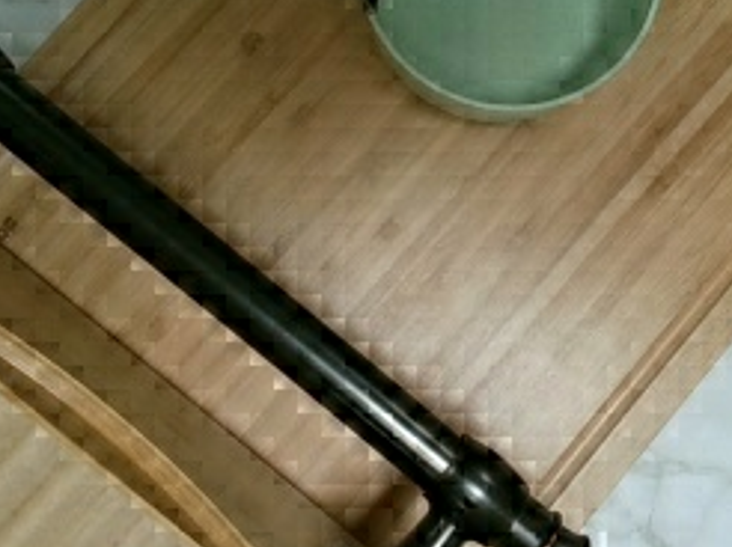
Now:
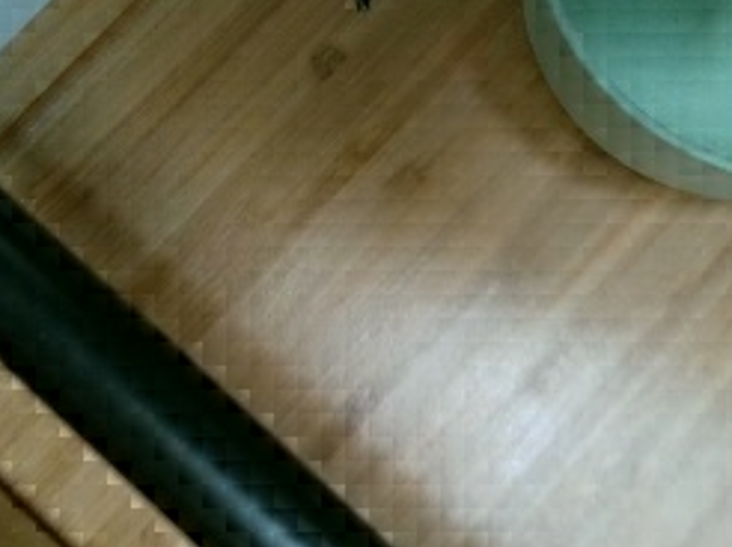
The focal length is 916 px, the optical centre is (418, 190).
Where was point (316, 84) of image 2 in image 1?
[245, 58]
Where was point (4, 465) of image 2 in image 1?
[67, 286]
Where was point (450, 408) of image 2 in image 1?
[332, 249]
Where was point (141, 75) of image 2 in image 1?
[136, 53]
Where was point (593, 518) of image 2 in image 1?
[416, 308]
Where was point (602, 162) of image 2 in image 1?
[422, 102]
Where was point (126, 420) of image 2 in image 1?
[150, 233]
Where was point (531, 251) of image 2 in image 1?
[379, 155]
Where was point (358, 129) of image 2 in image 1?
[272, 84]
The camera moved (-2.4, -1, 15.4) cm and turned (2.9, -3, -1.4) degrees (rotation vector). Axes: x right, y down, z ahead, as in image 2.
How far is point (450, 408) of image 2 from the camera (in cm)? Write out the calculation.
Match in image 1: (332, 249)
Lens distortion: small
Without the rotation = (332, 249) rotated by (-2.9, 3, 1.4) degrees = (378, 294)
Shift in y = 294 - 408 = -114 px
Pixels from centre = 294 - 190 = 104 px
Depth = (focal length · move down - pixels from centre · move ahead) / shift = (916 · (-1) - 104 · 15.4) / (-114) = (-916 - 1601.6) / (-114) = -2517.6 / (-114) = 22.1 cm
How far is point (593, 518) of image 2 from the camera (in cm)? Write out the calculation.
Match in image 1: (416, 308)
Lens distortion: small
Without the rotation = (416, 308) rotated by (-2.9, 3, 1.4) degrees = (461, 356)
Shift in y = 356 - 518 = -162 px
Pixels from centre = 356 - 190 = 166 px
Depth = (focal length · move down - pixels from centre · move ahead) / shift = (916 · (-1) - 166 · 15.4) / (-162) = (-916 - 2556.4) / (-162) = -3472.4 / (-162) = 21.4 cm
